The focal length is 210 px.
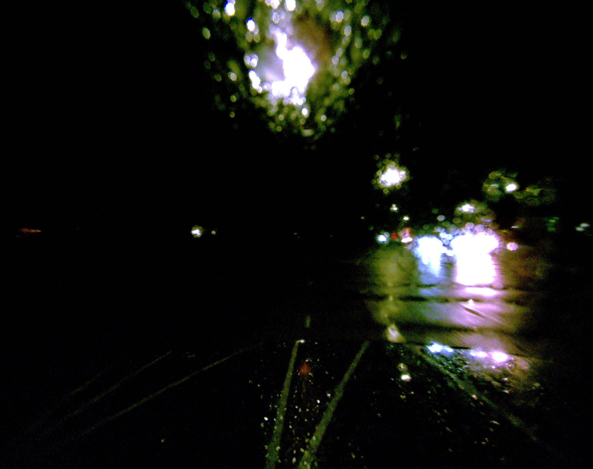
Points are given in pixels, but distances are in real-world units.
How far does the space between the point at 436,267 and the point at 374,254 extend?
23.7 feet

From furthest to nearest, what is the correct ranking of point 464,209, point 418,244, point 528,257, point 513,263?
point 464,209 > point 418,244 > point 528,257 > point 513,263

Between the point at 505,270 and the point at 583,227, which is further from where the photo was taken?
the point at 583,227

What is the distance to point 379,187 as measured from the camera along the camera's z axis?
35770 millimetres

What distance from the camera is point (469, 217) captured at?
67.0 metres

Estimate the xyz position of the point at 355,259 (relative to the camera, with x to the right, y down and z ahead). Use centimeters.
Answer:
(379, 151, 1374)

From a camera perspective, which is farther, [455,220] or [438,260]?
[455,220]

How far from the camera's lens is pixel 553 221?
43.9 m

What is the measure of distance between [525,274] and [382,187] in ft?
96.4

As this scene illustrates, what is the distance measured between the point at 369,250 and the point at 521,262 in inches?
437

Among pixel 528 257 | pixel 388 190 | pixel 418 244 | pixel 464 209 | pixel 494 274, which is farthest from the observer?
pixel 464 209

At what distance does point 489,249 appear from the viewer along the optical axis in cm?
1710

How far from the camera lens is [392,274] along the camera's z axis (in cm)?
870

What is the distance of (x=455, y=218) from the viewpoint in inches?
2711

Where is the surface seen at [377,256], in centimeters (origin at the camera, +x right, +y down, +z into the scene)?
(597, 150, 1563)

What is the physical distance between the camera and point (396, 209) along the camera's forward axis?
36657 mm

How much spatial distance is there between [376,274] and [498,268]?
246 inches

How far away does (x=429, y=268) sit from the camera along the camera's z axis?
32.3 feet

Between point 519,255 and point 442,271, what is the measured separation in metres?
13.1

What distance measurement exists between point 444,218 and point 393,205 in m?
17.1

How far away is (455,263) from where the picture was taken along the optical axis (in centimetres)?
1176

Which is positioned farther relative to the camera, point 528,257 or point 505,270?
point 528,257

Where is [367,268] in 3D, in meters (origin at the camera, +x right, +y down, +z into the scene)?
(3.49, 1.56, 10.37)
